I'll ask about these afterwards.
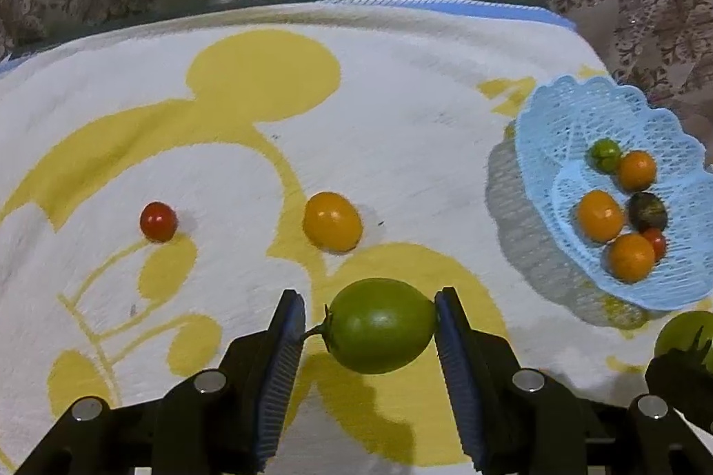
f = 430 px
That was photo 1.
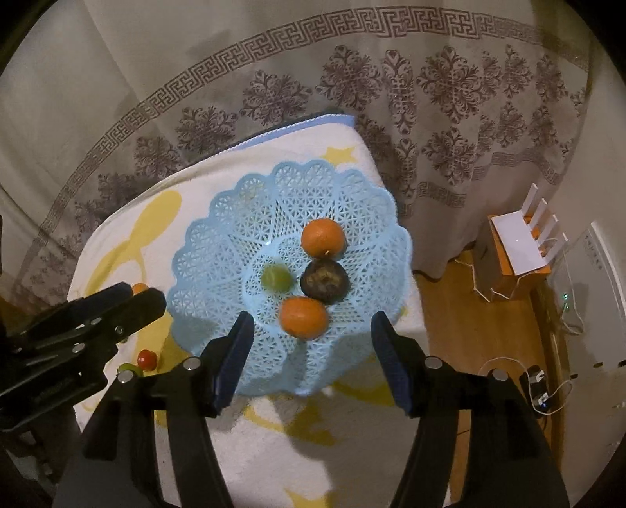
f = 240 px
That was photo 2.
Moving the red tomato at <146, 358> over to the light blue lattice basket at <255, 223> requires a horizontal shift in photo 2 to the right.
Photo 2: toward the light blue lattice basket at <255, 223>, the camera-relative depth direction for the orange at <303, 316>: farther
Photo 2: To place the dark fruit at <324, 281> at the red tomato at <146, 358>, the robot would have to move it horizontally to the left in the image.
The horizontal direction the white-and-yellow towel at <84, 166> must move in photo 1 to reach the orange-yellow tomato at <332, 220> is right.
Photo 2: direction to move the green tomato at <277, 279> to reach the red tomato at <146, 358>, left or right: left
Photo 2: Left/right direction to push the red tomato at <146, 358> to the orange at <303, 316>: right.
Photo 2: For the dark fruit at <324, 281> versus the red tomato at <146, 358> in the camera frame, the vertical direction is up.
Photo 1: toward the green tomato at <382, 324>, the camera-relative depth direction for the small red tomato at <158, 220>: closer
